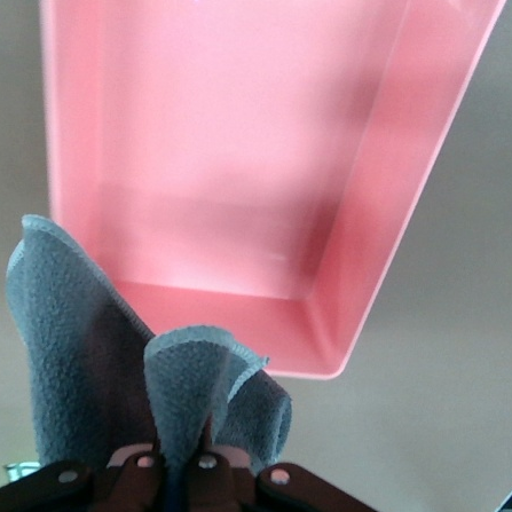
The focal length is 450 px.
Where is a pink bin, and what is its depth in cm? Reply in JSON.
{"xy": [245, 139], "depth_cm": 37.3}
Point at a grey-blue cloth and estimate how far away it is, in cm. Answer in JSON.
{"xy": [113, 385], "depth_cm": 16.4}
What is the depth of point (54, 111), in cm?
26.0
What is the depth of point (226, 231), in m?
0.42
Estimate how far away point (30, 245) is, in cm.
16.4
